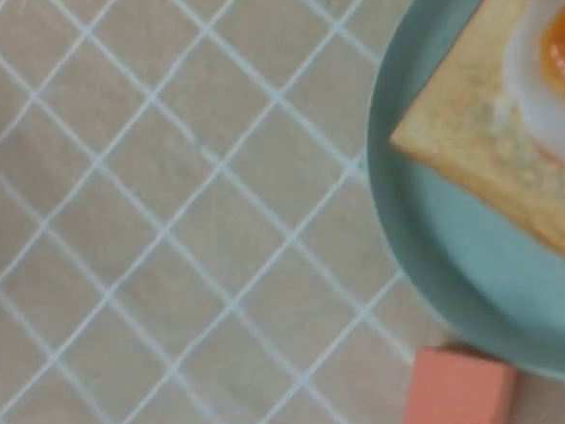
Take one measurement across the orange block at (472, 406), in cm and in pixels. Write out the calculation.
Real size: about 3.9 cm
Endpoints: (409, 393), (508, 414)
Apparent size = sqrt((508 - 409)^2 + (414 - 393)^2) = 101 px
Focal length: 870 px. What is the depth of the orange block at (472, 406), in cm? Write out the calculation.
Depth = focal length * real size / apparent size = 870 * 3.9 / 101 = 33.6 cm
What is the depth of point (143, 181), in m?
0.405
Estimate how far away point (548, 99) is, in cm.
32.1
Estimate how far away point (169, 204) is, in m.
0.401
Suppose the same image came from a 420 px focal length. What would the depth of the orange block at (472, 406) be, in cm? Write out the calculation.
Depth = focal length * real size / apparent size = 420 * 3.9 / 101 = 16.2 cm
